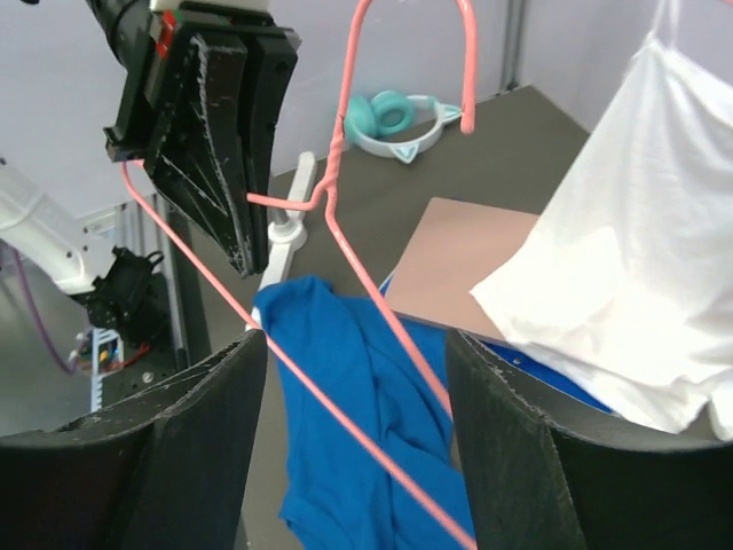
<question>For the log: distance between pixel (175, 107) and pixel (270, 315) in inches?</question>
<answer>~16.0 inches.</answer>
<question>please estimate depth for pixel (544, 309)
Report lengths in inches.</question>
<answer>~21.0 inches.</answer>
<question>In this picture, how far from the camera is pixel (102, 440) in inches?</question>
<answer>~2.5 inches.</answer>
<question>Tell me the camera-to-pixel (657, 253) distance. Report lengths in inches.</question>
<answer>~19.1 inches.</answer>
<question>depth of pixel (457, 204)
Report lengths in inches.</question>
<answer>~27.7 inches.</answer>
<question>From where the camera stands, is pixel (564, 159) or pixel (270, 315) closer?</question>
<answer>Pixel (270, 315).</answer>
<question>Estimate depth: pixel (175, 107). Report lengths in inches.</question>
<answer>~8.5 inches.</answer>
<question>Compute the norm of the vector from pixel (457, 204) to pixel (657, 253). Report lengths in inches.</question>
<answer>~11.6 inches.</answer>
